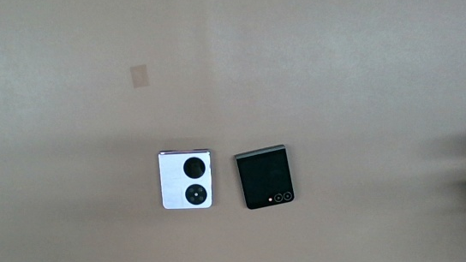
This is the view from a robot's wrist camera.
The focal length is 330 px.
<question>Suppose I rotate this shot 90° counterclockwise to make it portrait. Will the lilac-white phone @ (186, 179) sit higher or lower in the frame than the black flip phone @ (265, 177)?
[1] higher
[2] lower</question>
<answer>2</answer>
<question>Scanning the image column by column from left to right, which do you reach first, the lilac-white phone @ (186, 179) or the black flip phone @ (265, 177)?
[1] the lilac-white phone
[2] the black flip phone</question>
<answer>1</answer>
